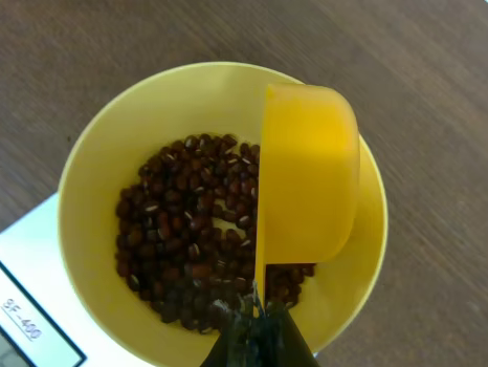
Tell me if the yellow scoop at (308,173) would slide into a 7.5 centimetres opening without touching the sides. Return a boolean.
Answer:
True
Estimate the camera's range to the pale yellow bowl at (199,99). In cm, please. Write numbers in words.
Answer:
Fifteen centimetres.
I'm curious how long the yellow scoop at (308,173) is. In cm, please. Write numbers in words.
Answer:
Six centimetres.
